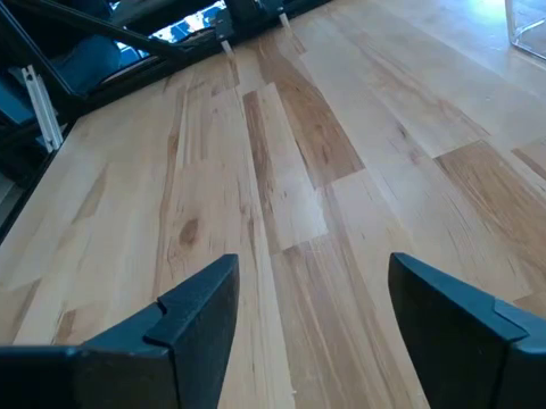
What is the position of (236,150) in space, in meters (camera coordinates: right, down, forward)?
(-0.038, -0.056, 0.385)

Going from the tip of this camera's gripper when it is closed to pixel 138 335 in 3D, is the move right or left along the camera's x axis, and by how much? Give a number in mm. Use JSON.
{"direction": "left", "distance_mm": 36}

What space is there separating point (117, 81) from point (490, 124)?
0.646m

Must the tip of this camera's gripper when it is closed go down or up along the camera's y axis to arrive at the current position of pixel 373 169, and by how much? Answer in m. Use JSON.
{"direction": "up", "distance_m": 0.046}

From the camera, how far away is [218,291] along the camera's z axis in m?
0.082

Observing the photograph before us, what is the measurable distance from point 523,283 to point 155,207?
0.306 metres

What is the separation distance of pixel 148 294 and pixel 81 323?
0.059 m

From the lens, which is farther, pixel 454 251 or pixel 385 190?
pixel 385 190

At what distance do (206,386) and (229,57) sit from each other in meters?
0.608

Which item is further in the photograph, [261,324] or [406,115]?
[406,115]

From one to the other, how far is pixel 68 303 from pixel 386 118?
312mm

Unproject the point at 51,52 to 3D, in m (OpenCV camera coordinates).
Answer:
(-0.400, -0.275, 0.681)

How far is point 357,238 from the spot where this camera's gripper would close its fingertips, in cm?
14.0

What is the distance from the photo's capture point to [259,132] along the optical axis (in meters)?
0.392

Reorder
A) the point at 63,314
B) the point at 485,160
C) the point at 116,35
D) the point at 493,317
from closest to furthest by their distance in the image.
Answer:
the point at 493,317, the point at 485,160, the point at 63,314, the point at 116,35

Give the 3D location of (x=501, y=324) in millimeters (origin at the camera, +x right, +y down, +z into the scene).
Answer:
(41, 21, 64)

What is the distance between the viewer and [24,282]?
1.179 feet

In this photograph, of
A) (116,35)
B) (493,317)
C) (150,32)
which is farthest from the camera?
(150,32)

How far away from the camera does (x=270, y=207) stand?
0.299 meters

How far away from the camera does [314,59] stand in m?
0.475

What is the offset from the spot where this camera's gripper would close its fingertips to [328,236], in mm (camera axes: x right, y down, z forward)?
(24, 3, 144)

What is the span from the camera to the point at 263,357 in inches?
8.19

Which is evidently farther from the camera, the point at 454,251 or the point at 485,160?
the point at 485,160

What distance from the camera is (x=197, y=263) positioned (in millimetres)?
284

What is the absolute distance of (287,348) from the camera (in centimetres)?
20.6

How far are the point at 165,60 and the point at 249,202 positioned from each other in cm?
46.5

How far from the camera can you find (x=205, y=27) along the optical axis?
0.706 metres
